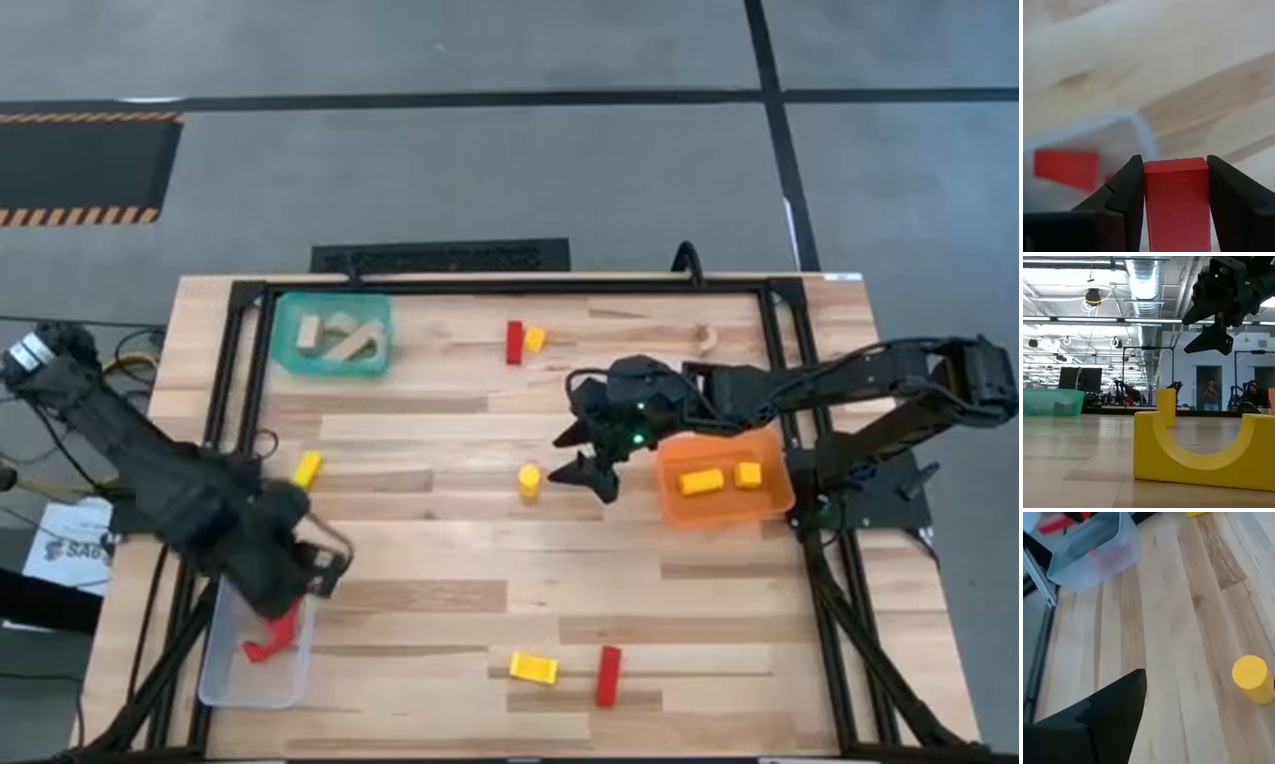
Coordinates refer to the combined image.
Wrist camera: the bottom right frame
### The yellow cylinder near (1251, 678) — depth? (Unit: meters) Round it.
Estimated at 0.17 m.

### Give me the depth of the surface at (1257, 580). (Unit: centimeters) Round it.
Roughly 28 cm from the viewpoint.

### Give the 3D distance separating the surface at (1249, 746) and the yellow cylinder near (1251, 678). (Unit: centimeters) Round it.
That's roughly 8 cm.

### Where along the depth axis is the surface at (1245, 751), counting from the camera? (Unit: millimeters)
The surface at (1245, 751) sits about 205 mm away.

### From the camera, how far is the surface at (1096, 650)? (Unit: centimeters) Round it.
That's 41 cm.

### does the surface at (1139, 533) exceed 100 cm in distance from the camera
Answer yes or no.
No

